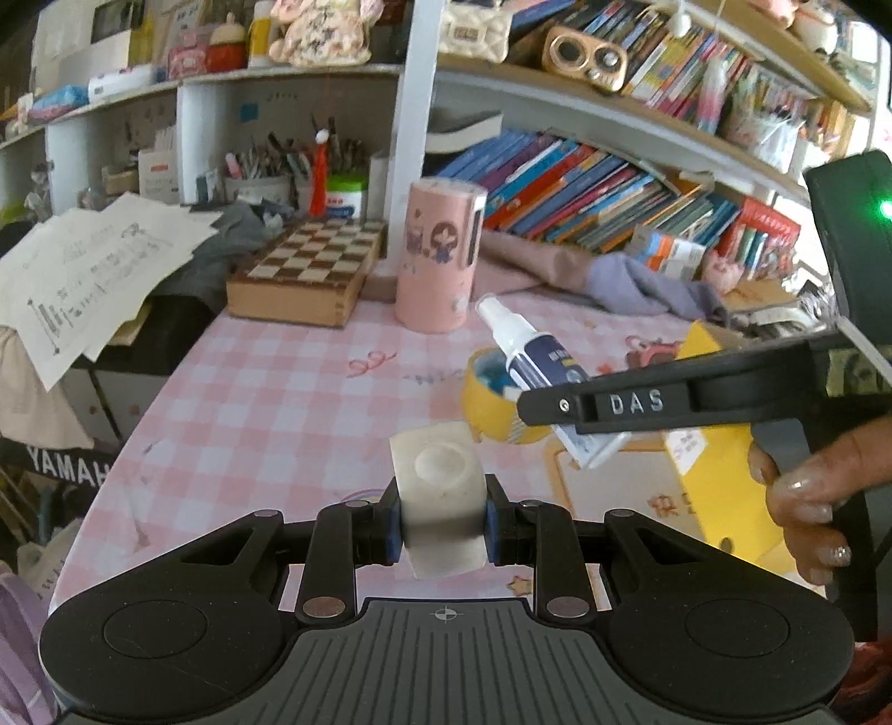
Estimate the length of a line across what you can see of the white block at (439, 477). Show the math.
Actual size ~ 5.1 cm
Edge pixels: (432, 424), (453, 575)
Size in pixels = sqrt((453 - 432)**2 + (575 - 424)**2) = 152 px
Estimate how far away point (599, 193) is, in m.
0.65
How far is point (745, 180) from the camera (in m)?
0.78
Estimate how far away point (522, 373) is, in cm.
22.1
